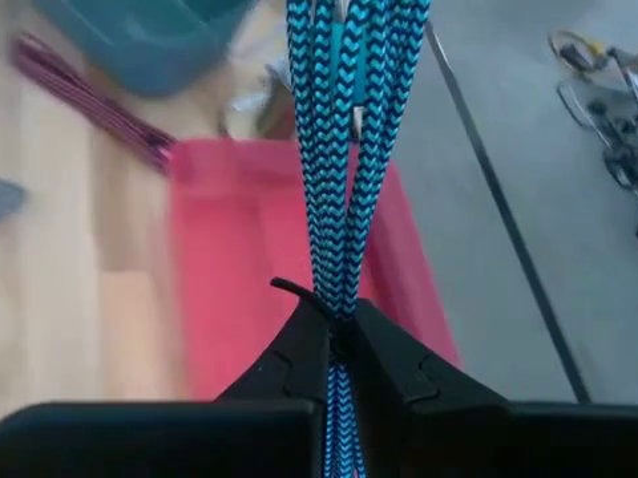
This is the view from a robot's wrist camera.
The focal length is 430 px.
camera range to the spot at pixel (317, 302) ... 9.7 centimetres
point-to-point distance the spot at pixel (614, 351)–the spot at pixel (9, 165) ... 228.2 centimetres
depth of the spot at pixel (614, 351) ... 193.0 centimetres
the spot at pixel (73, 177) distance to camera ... 31.1 centimetres
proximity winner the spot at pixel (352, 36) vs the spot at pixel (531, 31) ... the spot at pixel (352, 36)
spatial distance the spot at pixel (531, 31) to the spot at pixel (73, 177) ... 323.8 centimetres
